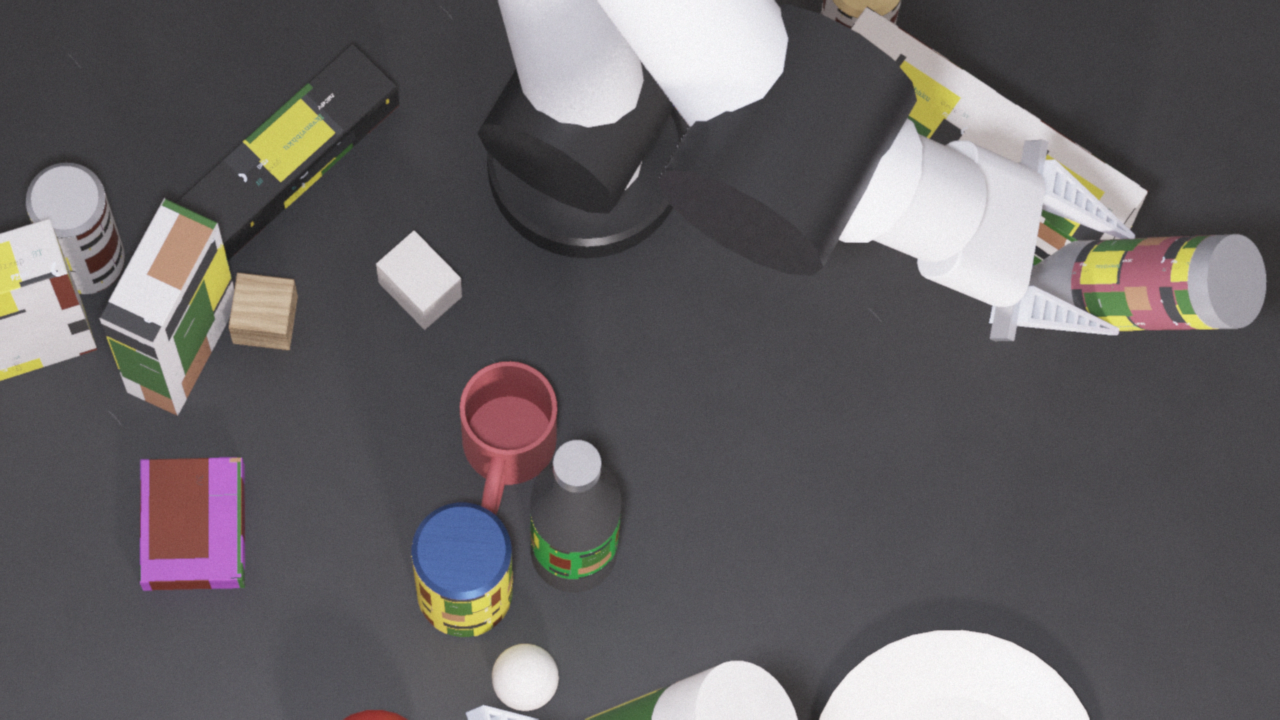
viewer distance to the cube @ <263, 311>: 2.60 m
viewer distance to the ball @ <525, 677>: 2.52 m
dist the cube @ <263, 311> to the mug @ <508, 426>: 0.19 m
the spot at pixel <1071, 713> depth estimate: 2.56 m
